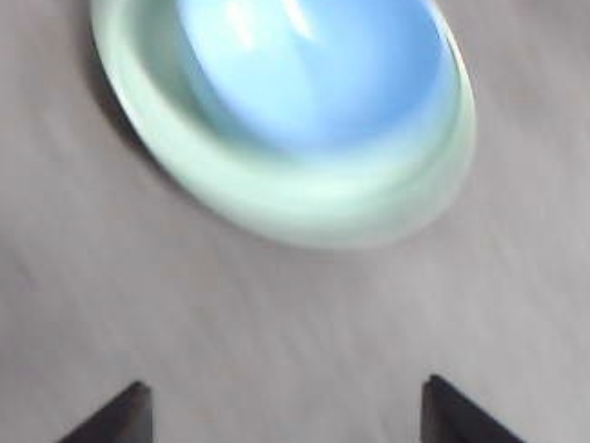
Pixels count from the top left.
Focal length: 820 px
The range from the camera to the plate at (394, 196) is 44 cm.
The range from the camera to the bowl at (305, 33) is 45 cm.
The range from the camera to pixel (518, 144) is 49 cm.
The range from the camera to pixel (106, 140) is 38 cm.
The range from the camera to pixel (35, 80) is 38 cm.
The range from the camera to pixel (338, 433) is 37 cm.
